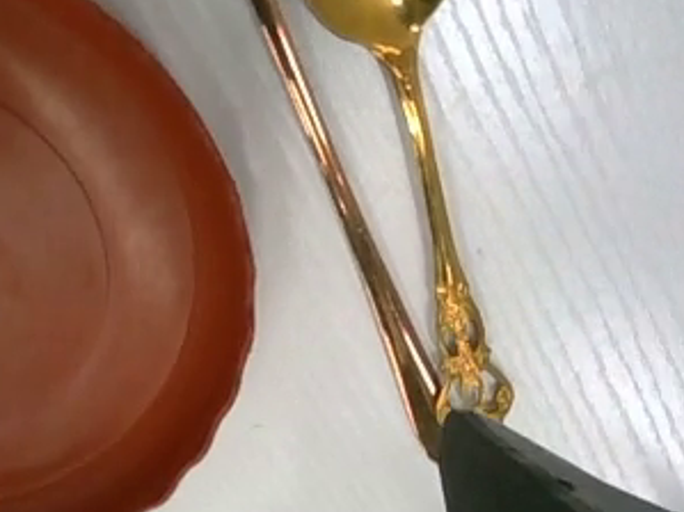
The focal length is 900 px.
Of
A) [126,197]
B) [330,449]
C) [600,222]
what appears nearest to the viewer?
[126,197]

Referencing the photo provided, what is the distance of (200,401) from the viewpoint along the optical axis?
22.7 centimetres

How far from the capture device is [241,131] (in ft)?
0.662

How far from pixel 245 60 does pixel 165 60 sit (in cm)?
1.7

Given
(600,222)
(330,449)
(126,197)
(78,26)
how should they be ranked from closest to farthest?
(78,26)
(126,197)
(600,222)
(330,449)

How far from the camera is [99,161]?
0.655ft

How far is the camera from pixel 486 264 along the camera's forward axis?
0.228 meters

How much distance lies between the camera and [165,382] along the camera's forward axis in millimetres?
228

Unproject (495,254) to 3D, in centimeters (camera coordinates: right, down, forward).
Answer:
(3.6, 0.0, 22.7)

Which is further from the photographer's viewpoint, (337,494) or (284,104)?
(337,494)

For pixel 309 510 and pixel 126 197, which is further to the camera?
pixel 309 510

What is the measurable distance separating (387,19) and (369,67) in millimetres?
16

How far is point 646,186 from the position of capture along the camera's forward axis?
224 mm

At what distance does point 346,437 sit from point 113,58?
0.121 metres

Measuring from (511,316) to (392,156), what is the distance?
0.181 feet

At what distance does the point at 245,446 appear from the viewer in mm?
245

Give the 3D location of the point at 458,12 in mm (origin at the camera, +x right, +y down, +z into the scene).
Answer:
(24, -51, 197)

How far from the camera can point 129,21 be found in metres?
0.187

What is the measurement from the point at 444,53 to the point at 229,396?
94mm

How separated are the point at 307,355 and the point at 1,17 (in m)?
0.111

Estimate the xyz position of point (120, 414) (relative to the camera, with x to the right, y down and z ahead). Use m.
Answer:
(-0.059, 0.042, 0.232)

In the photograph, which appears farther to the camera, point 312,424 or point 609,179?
point 312,424

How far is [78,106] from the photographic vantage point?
0.633 feet
